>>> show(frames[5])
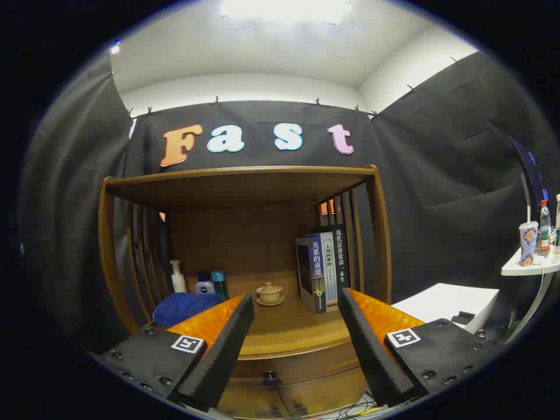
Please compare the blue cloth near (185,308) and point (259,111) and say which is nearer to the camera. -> The blue cloth near (185,308).
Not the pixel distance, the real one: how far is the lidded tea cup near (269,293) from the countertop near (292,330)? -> 7.0 inches.
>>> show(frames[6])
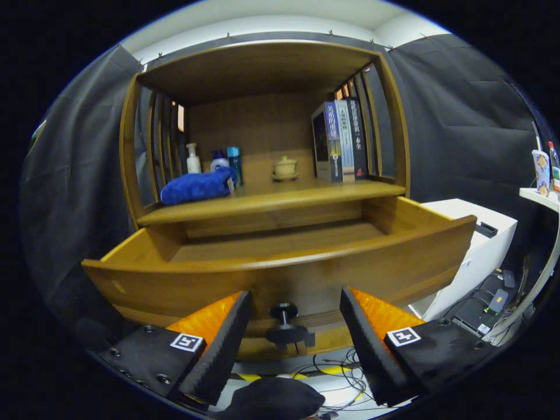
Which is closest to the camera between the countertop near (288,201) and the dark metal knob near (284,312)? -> The dark metal knob.
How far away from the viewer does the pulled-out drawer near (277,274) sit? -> 5.5 inches.
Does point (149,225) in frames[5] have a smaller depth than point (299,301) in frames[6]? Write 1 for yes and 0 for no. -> 0
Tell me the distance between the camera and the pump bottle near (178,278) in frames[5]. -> 21.7 inches.
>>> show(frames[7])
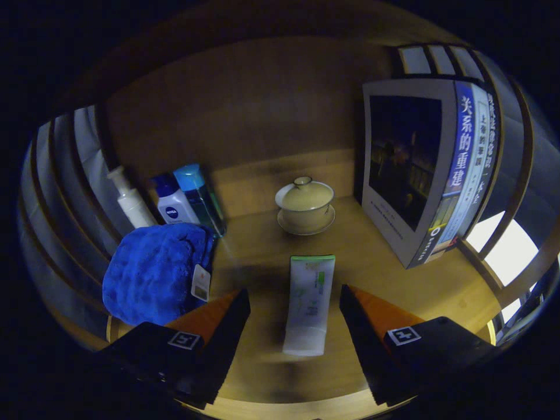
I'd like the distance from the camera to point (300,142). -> 11.0 inches.
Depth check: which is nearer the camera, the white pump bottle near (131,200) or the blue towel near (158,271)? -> The blue towel.
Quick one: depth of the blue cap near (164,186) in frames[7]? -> 10.2 inches.
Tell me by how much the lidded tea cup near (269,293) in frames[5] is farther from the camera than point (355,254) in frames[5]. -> 3.2 inches.
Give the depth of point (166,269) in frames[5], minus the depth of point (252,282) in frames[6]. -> 15.8 inches.
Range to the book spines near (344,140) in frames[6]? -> 18.2 inches.
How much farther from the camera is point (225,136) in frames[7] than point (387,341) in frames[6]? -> 8.1 inches.
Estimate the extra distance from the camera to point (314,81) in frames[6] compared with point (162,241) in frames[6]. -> 5.0 inches.
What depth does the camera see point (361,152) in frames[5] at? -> 60.6 inches.
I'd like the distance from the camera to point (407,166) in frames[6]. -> 12.8 inches.
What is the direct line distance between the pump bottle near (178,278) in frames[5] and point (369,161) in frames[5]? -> 66.3 inches.
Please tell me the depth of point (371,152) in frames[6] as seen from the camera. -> 18.5 inches.
